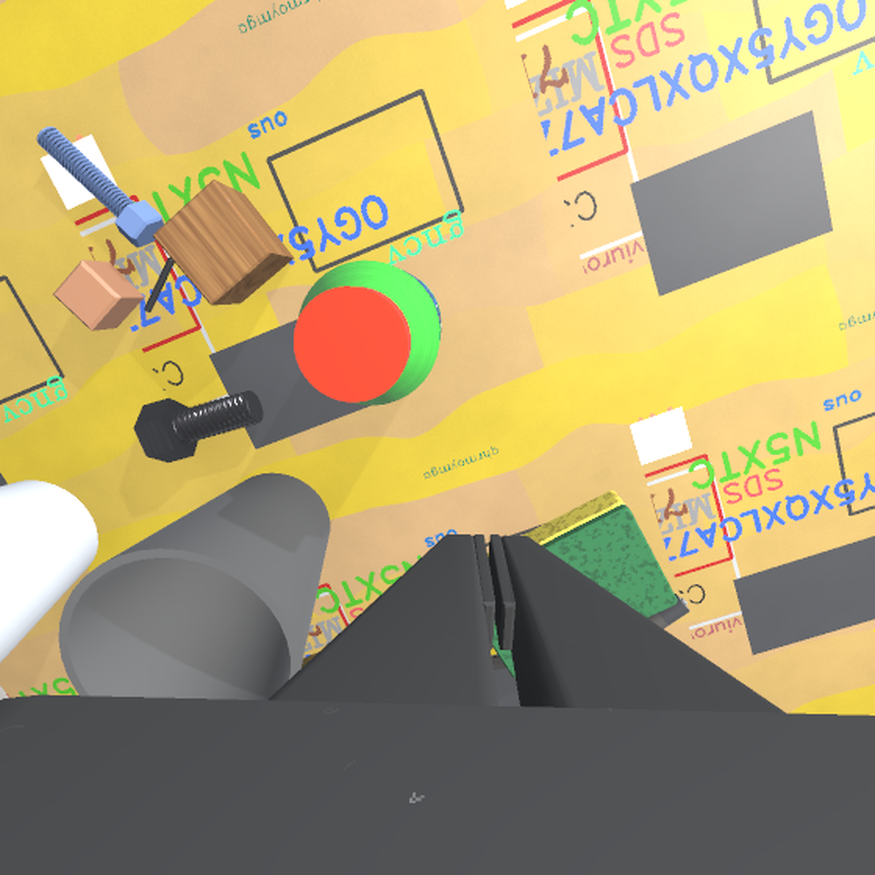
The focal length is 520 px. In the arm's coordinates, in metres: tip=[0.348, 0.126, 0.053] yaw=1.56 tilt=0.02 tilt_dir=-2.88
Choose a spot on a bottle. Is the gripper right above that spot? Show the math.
Bottle: pixel (367, 333)
Spot straight below the gripper: (462, 400)
Error right in the picture ≈ -0.029 m
Error up in the picture ≈ 0.039 m
Picture right, in the arm's axes = (cos(yaw), sin(yaw)) = (cos(1.56), sin(1.56)) = (0.011, 1.000)
Picture up, in the arm's axes = (-sin(yaw), cos(yaw)) = (-1.000, 0.011)
Move = error right × picture right + error up × picture up = -0.029 × (0.011, 1.000) + 0.039 × (-1.000, 0.011) = (-0.039, -0.029) m
Goal = tip + move = (0.348, 0.126) + (-0.039, -0.029) = (0.309, 0.097) m
Length of the move = √((-0.039)² + (-0.029)²) = 0.049 m
Lined up (within 0.02 m)? 0.049 ≥ 0.02, so no
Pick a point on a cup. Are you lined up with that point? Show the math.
Cup: pixel (202, 607)
Spot straight below the gripper: (462, 400)
Error right in the picture ≈ -0.113 m
Error up in the picture ≈ -0.086 m
Picture right, in the arm's axes = (cos(yaw), sin(yaw)) = (cos(1.56), sin(1.56)) = (0.011, 1.000)
Picture up, in the arm's axes = (-sin(yaw), cos(yaw)) = (-1.000, 0.011)
Move = error right × picture right + error up × picture up = -0.113 × (0.011, 1.000) + (-0.086) × (-1.000, 0.011) = (0.085, -0.114) m
Goal = tip + move = (0.348, 0.126) + (0.085, -0.114) = (0.433, 0.012) m
Length of the move = √(0.085² + (-0.114)²) = 0.142 m
Lined up (within 0.02 m)? 0.142 ≥ 0.02, so no
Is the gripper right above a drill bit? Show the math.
Drill bit: pixel (160, 285)
Spot straight below the gripper: (462, 400)
Error right in the picture ≈ -0.137 m
Error up in the picture ≈ 0.050 m
Picture right, in the arm's axes = (cos(yaw), sin(yaw)) = (cos(1.56), sin(1.56)) = (0.011, 1.000)
Picture up, in the arm's axes = (-sin(yaw), cos(yaw)) = (-1.000, 0.011)
Move = error right × picture right + error up × picture up = -0.137 × (0.011, 1.000) + 0.050 × (-1.000, 0.011) = (-0.052, -0.136) m
Goal = tip + move = (0.348, 0.126) + (-0.052, -0.136) = (0.296, -0.010) m
Length of the move = √((-0.052)² + (-0.136)²) = 0.146 m
Lined up (within 0.02 m)? 0.146 ≥ 0.02, so no
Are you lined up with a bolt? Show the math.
Bolt: pixel (183, 427)
Spot straight below the gripper: (462, 400)
Error right in the picture ≈ -0.125 m
Error up in the picture ≈ -0.011 m
Picture right, in the arm's axes = (cos(yaw), sin(yaw)) = (cos(1.56), sin(1.56)) = (0.011, 1.000)
Picture up, in the arm's axes = (-sin(yaw), cos(yaw)) = (-1.000, 0.011)
Move = error right × picture right + error up × picture up = -0.125 × (0.011, 1.000) + (-0.011) × (-1.000, 0.011) = (0.010, -0.125) m
Goal = tip + move = (0.348, 0.126) + (0.010, -0.125) = (0.358, 0.001) m
Length of the move = √(0.010² + (-0.125)²) = 0.125 m
Lined up (within 0.02 m)? 0.125 ≥ 0.02, so no
